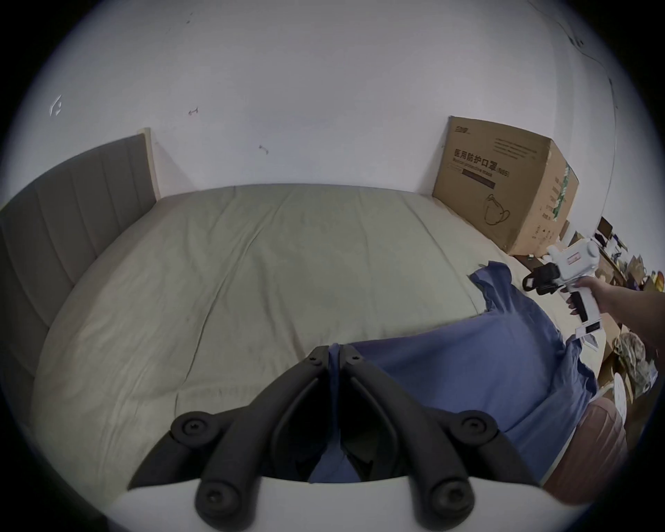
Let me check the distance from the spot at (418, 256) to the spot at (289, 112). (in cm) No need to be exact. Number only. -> 78
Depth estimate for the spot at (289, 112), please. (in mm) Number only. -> 665
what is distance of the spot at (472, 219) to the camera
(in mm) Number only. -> 752
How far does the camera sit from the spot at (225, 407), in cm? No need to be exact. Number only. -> 17
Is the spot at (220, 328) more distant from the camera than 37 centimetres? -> nope
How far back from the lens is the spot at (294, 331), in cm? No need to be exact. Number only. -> 27
